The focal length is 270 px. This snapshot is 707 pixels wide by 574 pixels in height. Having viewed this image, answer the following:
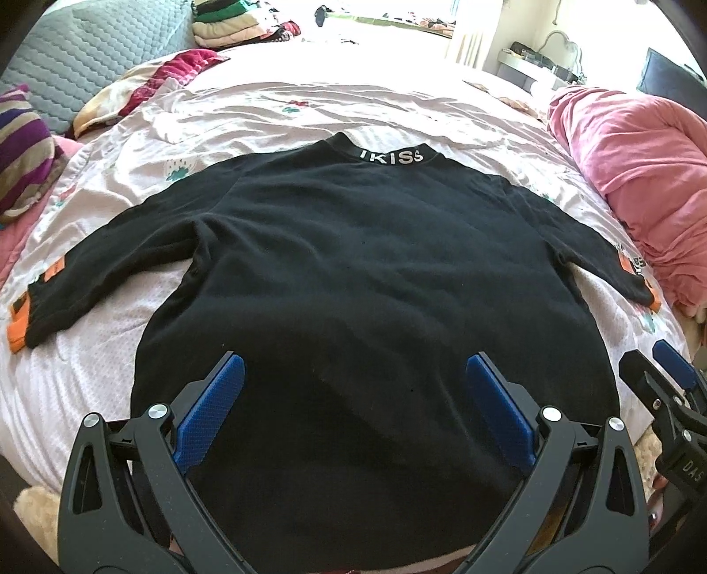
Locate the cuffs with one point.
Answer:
(19, 327)

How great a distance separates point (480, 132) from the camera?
1.541 ft

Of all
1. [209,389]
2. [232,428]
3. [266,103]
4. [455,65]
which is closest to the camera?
[209,389]

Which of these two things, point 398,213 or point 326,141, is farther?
point 326,141

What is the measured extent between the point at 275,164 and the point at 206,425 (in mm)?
301

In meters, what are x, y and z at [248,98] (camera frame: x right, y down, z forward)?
(-0.226, -0.396, 0.459)

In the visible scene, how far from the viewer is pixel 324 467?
132 millimetres

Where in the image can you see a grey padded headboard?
[88,53]

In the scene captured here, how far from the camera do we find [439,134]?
0.427 m

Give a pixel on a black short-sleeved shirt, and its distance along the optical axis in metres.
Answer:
[353,273], 0.220 metres

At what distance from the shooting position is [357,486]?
0.419ft

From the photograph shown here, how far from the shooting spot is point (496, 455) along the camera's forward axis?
144 millimetres

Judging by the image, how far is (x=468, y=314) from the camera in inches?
8.18

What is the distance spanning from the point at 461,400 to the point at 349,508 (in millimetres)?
103

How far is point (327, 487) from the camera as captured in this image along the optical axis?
126 mm

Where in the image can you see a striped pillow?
(22, 153)

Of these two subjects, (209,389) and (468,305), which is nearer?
(209,389)

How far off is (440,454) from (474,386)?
0.251 ft

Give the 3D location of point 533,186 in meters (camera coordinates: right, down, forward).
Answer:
(0.306, -0.162, 0.367)

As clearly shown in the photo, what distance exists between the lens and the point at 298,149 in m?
0.319

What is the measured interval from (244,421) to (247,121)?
1.447 ft
